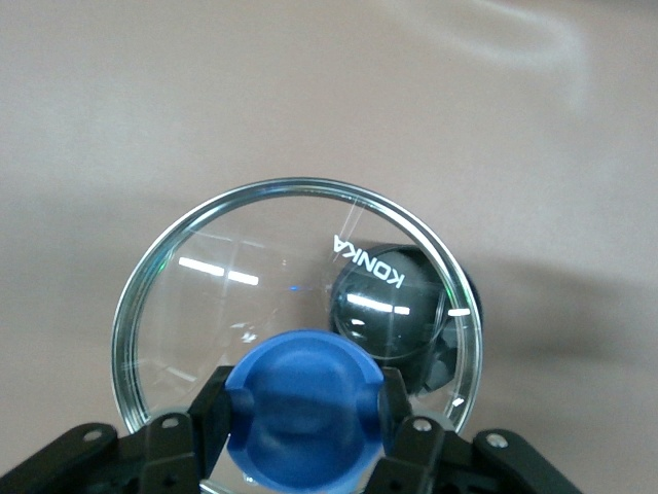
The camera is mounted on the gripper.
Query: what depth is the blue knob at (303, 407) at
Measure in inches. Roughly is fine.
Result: about 5 in
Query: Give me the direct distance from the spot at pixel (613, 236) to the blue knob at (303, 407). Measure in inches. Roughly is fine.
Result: about 21 in
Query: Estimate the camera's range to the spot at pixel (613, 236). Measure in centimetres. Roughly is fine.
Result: about 52 cm
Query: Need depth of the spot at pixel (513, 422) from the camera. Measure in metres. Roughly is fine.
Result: about 0.53 m
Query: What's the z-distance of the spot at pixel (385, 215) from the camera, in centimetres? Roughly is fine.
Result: about 19 cm
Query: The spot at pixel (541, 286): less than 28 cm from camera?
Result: no
